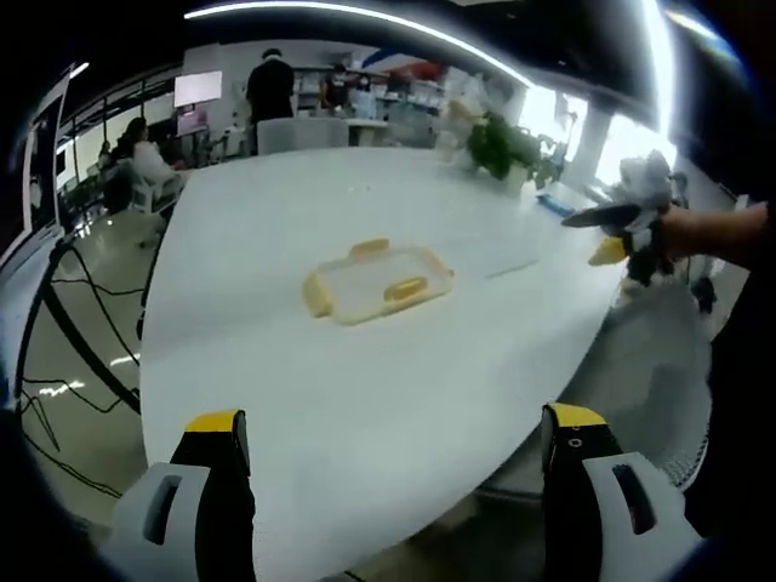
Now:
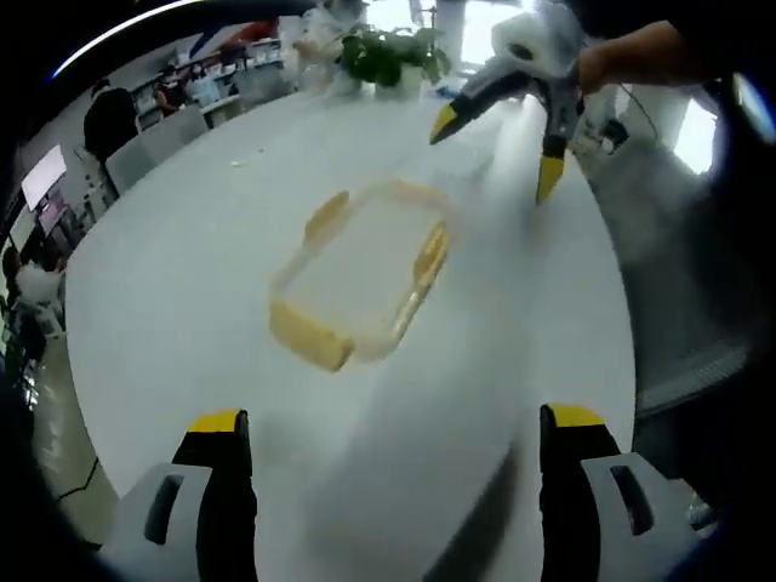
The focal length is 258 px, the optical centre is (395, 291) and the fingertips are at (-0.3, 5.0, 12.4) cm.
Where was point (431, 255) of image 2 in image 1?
[402, 291]
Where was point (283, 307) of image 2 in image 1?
[313, 277]
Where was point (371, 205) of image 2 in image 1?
[403, 257]
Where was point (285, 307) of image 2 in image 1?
[314, 278]
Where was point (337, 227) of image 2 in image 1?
[374, 258]
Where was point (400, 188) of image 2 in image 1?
[426, 255]
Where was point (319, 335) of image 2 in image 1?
[320, 296]
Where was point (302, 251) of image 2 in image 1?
[345, 259]
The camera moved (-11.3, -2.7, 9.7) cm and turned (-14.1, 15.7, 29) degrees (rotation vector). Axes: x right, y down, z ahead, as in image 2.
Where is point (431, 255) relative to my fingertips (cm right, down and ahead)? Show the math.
Match in image 1: (402, 291)
Lens distortion: small
Corrected for the turn = (402, 291) rotated by (14.1, -15.7, -29) degrees = (314, 242)
Parallax in x = 314 - 431 = -117 px
Pixels from centre = 314 - 395 = -81 px
Depth = (focal length × move right - pixels from centre × move ahead) / parallax = (258 × (-11.3) - (-81) × 9.7) / (-117) = (-2915.4 - (-785.7)) / (-117) = -2129.7 / (-117) = 18.2 cm
Right of the camera = (x - centre x) × depth / focal length = (431 - 395) × 18.2 / 258 = 2.5 cm
Down from the camera = (y - centre y) × depth / focal length = (255 - 291) × 18.2 / 258 = -2.5 cm
From the fingertips = (right, down, depth) - fingertips = (2.5, -2.5, 18.2) - (-0.3, 5.0, 12.4) = (2.8, -7.5, 5.8) cm
If I closed now, would that point be between the fingertips? no
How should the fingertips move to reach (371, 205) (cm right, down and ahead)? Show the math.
Match in image 1: (403, 257)
Lens distortion: small
Corrected for the turn = (403, 257) rotated by (14.1, -15.7, -29) degrees = (295, 208)
Parallax in x = 295 - 371 = -76 px
Pixels from centre = 295 - 395 = -100 px
Depth = (focal length × move right - pixels from centre × move ahead) / parallax = (258 × (-11.3) - (-100) × 9.7) / (-76) = (-2915.4 - (-970)) / (-76) = -1945.4 / (-76) = 25.6 cm
Right of the camera ≈ -2.5 cm
Down from the camera ≈ -8.9 cm
From the fingertips = (right, down, depth) - fingertips = (-2.5, -8.9, 25.6) - (-0.3, 5.0, 12.4) = (-2.2, -13.9, 13.2) cm
If I closed now, would that point be between the fingertips? no
